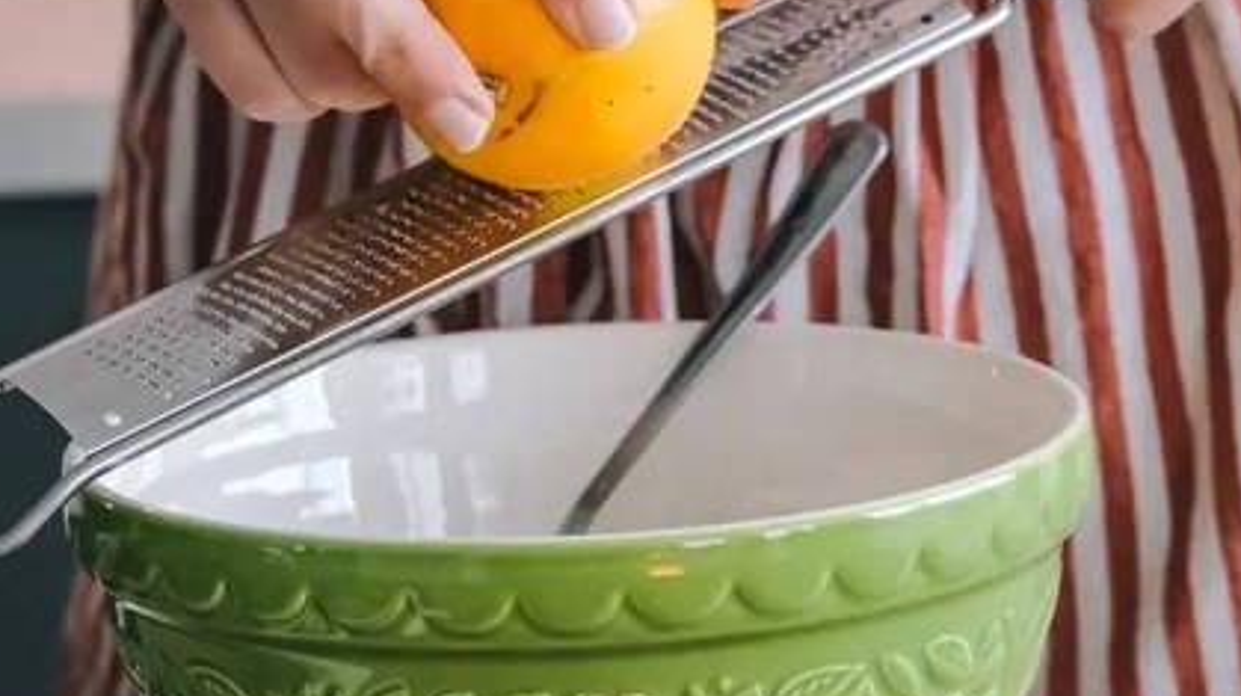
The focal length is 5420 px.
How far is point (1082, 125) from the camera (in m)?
1.37
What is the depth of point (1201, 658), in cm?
135.6
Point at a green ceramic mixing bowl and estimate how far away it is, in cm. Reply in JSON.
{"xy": [608, 656], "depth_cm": 107.7}
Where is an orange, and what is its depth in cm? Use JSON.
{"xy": [528, 45], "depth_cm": 112.4}
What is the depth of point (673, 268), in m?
1.38
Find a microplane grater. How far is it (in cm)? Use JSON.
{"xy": [448, 235], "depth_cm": 115.9}
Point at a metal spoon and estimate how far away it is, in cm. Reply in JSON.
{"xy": [741, 303], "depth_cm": 124.8}
